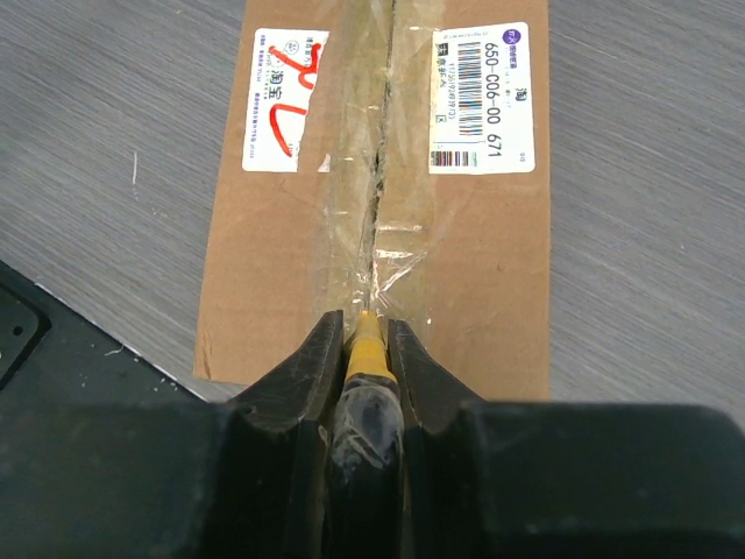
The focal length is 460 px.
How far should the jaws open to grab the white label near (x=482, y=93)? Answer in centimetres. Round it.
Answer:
Just about 4 cm.
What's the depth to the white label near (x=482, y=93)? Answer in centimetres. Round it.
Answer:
About 21 cm.
